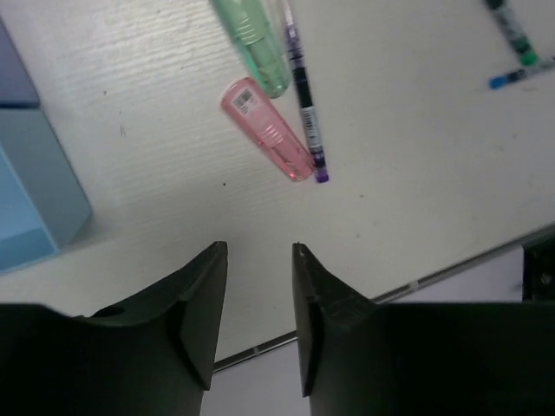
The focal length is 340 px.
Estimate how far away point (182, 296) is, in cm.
8.6
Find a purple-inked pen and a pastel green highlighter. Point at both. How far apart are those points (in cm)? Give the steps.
Purple-inked pen: pixel (291, 35), depth ≈ 23.1 cm
Pastel green highlighter: pixel (244, 16), depth ≈ 21.3 cm
Difference in the image plane ≈ 3.1 cm
Depth difference = 23.1 − 21.3 = 1.8 cm
Straight-line distance = √(difference in the image plane² + depth difference²) = √(3.1² + 1.8²) = 3.6 cm
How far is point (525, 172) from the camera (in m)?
0.321
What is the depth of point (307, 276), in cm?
10.2
